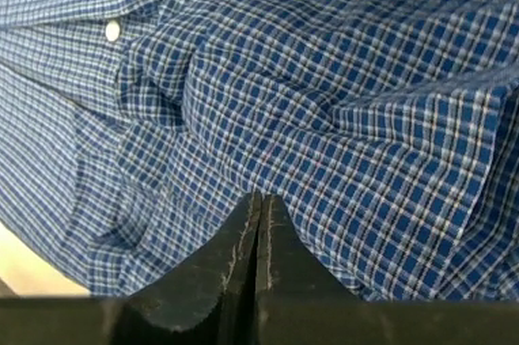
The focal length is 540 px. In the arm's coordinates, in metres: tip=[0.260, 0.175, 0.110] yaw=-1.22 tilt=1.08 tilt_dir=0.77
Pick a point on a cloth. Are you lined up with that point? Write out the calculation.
Cloth: at (424, 27)
Where the gripper would land, going straight down: (358, 200)
Offset right in the picture: about 0.023 m
Offset up in the picture: about 0.061 m
Picture right, in the arm's axes = (cos(yaw), sin(yaw)) = (cos(-1.22), sin(-1.22)) = (0.344, -0.939)
Picture up, in the arm's axes = (-sin(yaw), cos(yaw)) = (0.939, 0.344)
Move = offset right * picture right + offset up * picture up = 0.023 * (0.344, -0.939) + 0.061 * (0.939, 0.344) = (0.065, -0.001) m
Goal = tip + move = (0.260, 0.175) + (0.065, -0.001) = (0.325, 0.174) m
Distance to move = sqrt(0.065^2 + (-0.001)^2) = 0.065 m
Lined up (within 0.02 m)? 0.065 >= 0.02, so no
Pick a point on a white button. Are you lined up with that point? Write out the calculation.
White button: at (113, 27)
Where the gripper would land, going straight down: (358, 200)
Offset right in the picture: about -0.188 m
Offset up in the picture: about 0.100 m
Picture right, in the arm's axes = (cos(yaw), sin(yaw)) = (cos(-1.22), sin(-1.22)) = (0.344, -0.939)
Picture up, in the arm's axes = (-sin(yaw), cos(yaw)) = (0.939, 0.344)
Move = offset right * picture right + offset up * picture up = -0.188 * (0.344, -0.939) + 0.100 * (0.939, 0.344) = (0.029, 0.211) m
Goal = tip + move = (0.260, 0.175) + (0.029, 0.211) = (0.289, 0.386) m
Distance to move = sqrt(0.029^2 + 0.211^2) = 0.213 m
Lined up (within 0.02 m)? 0.213 >= 0.02, so no
